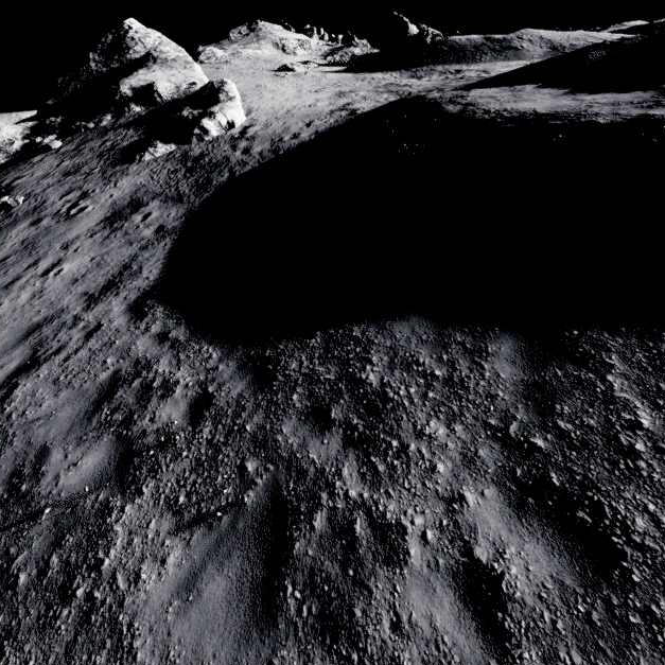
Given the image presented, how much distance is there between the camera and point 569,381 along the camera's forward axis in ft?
13.1

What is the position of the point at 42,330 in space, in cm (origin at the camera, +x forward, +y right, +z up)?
(788, -676, 4)

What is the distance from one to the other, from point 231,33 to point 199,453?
223ft

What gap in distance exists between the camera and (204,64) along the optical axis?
40.2 m

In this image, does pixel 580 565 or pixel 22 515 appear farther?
pixel 22 515

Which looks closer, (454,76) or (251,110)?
(251,110)

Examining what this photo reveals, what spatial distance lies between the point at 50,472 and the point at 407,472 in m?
4.88

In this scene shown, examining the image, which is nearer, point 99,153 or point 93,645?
point 93,645

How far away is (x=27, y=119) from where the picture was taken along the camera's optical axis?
122 feet

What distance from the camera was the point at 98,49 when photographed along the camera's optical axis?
3988cm

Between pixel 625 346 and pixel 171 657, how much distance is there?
18.8 feet

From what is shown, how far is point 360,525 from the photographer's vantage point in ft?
11.1

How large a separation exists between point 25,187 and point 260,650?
85.3ft

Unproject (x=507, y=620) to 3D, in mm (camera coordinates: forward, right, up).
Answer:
(2709, 1389, -2292)

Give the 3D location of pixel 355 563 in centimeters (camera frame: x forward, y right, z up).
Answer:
(317, 22, -216)

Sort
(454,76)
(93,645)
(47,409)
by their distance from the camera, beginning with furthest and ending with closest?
(454,76)
(47,409)
(93,645)

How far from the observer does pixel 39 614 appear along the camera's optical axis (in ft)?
11.4

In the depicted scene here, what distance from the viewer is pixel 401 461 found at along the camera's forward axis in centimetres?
374

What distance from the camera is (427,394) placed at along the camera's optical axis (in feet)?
14.0

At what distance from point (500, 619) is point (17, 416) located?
24.2ft

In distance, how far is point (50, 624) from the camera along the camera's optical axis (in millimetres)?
3375

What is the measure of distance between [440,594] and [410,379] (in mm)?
2253

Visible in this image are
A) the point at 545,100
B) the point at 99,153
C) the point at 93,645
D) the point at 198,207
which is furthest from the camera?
the point at 99,153
